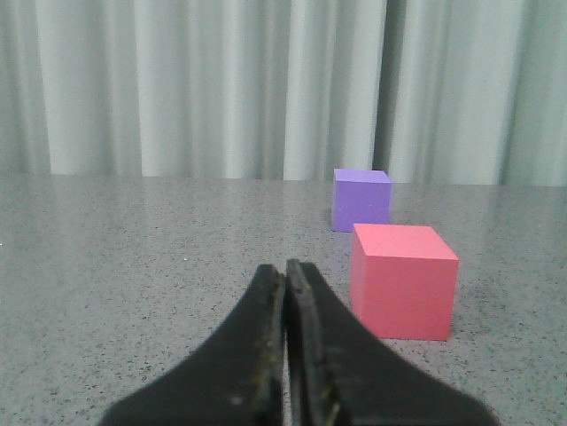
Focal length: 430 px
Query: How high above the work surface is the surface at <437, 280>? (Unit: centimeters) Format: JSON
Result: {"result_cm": 4.5}
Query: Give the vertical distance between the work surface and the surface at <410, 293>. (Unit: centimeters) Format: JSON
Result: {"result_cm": 3.4}
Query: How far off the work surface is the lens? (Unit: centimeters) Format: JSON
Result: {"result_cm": 17.4}
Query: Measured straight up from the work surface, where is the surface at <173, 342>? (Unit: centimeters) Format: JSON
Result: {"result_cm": 0.0}
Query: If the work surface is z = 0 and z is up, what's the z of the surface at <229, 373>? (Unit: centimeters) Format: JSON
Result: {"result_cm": 13.2}
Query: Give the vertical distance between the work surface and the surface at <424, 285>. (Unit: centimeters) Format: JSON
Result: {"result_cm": 4.1}
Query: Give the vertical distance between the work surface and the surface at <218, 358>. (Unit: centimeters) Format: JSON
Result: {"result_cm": 13.1}
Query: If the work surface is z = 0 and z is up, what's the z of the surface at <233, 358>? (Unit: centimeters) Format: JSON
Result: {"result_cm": 13.1}
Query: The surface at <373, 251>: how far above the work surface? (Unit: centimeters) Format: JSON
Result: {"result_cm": 6.1}
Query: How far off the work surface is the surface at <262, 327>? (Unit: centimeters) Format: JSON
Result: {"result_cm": 12.9}
